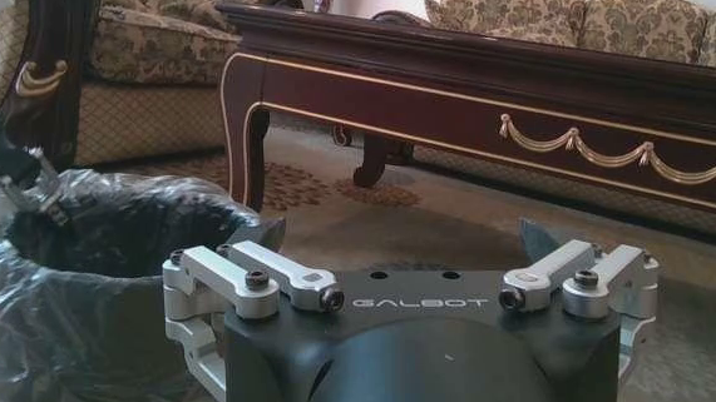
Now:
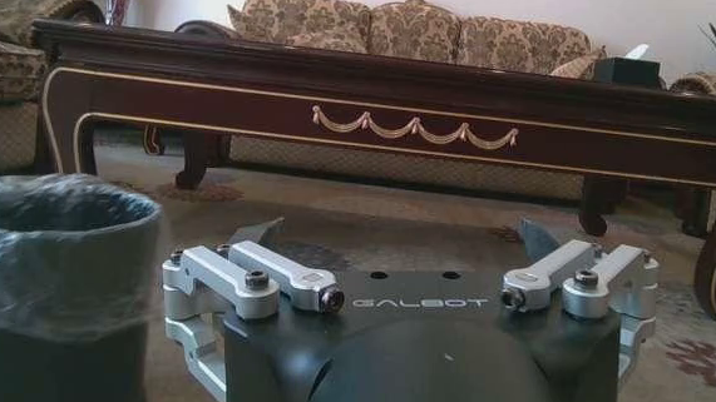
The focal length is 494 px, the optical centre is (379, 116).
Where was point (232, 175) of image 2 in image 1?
[412, 177]
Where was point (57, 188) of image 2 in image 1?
[166, 193]
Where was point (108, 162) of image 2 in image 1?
[297, 148]
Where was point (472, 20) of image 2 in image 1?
out of view
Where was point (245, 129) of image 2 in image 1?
[420, 136]
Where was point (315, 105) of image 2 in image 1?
[503, 113]
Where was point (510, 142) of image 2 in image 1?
out of view
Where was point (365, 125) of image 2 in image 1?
[571, 145]
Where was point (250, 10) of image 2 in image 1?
[448, 1]
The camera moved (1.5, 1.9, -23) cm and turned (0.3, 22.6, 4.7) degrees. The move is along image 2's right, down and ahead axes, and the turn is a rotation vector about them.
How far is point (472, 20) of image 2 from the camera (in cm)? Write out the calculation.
Match in image 1: out of view, so can't triangulate
Depth ≈ 288.1 cm
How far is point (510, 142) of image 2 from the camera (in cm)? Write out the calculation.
Match in image 1: out of view, so can't triangulate
Depth ≈ 108.7 cm
